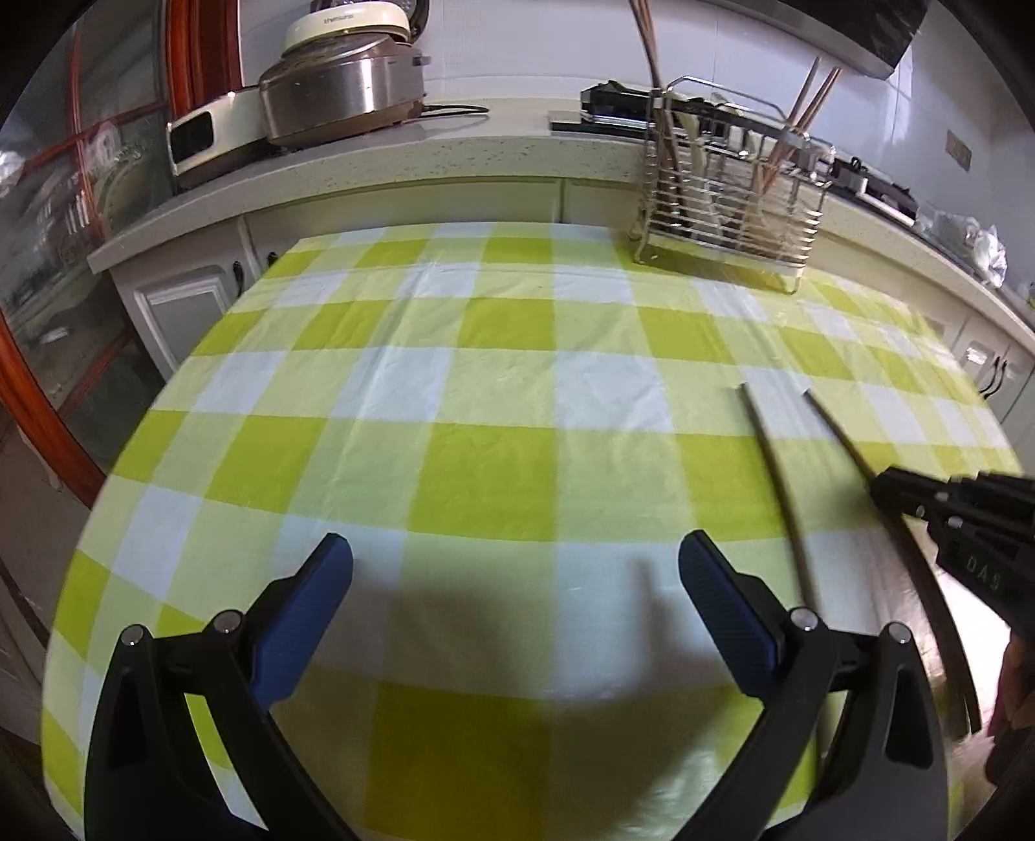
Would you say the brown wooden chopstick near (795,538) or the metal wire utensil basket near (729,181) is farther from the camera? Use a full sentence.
Ranking the brown wooden chopstick near (795,538) and the metal wire utensil basket near (729,181) by depth, the farther comes out as the metal wire utensil basket.
